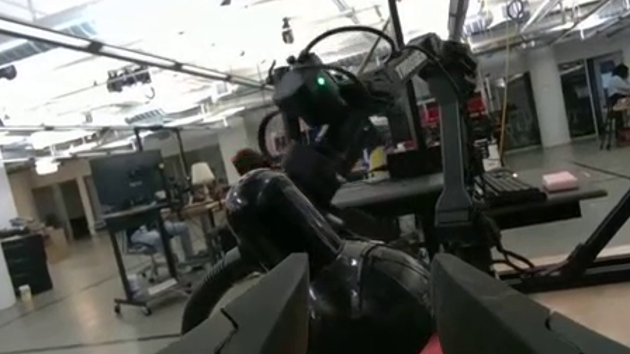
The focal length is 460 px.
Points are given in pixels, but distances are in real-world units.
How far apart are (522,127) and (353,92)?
5038mm

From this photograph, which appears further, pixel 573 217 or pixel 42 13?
pixel 42 13

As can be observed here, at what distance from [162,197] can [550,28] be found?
14.478 feet

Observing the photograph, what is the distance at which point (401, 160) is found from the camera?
5.056 ft

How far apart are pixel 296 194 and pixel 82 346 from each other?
361.9 centimetres

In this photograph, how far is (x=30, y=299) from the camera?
4.852m

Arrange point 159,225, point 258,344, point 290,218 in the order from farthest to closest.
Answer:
point 159,225
point 290,218
point 258,344

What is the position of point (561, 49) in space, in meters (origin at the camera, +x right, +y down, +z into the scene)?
(2.743, -1.412, 4.983)

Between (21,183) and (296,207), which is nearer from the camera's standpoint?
(296,207)

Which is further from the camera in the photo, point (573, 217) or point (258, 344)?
point (573, 217)

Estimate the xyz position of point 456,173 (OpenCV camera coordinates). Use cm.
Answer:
(22.4, -0.5, 71.3)

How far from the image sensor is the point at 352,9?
4.972 meters

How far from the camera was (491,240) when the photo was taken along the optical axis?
72.5cm

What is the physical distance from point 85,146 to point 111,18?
1.910 metres

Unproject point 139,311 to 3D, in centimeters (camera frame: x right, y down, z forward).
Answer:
(-145.2, 111.8, 378.0)

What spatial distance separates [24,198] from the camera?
541.4cm

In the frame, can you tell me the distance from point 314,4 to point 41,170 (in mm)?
3726

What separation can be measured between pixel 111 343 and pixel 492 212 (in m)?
3.010

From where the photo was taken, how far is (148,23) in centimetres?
441.3

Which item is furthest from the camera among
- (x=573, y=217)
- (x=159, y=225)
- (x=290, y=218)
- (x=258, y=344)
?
(x=159, y=225)

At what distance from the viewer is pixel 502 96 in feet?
16.526

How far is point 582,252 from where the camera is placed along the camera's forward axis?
0.678 meters

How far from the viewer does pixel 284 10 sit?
489.1cm
